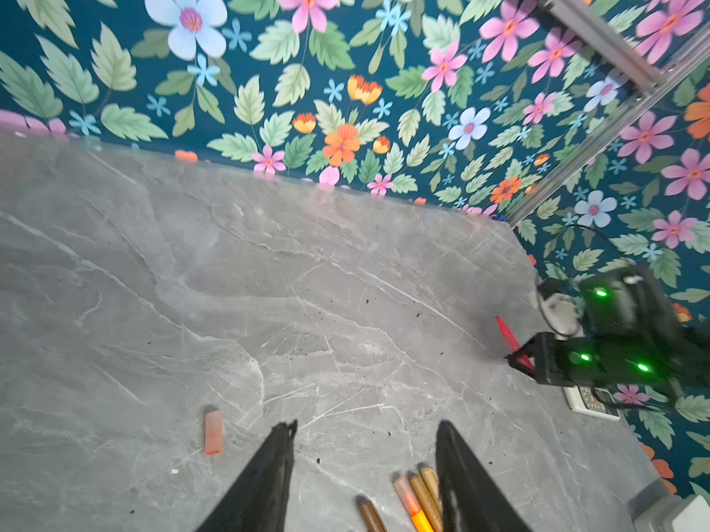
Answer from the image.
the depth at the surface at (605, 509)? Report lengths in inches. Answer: 18.0in.
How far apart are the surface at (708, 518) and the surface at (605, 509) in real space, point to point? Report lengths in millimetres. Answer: Approximately 190mm.
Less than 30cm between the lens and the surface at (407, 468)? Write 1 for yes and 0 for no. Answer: 0
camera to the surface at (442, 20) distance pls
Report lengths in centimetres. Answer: The depth is 43.2cm.
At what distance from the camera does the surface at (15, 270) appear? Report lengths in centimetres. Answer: Close to 32.0cm.
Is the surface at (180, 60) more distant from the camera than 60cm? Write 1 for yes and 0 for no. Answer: 0
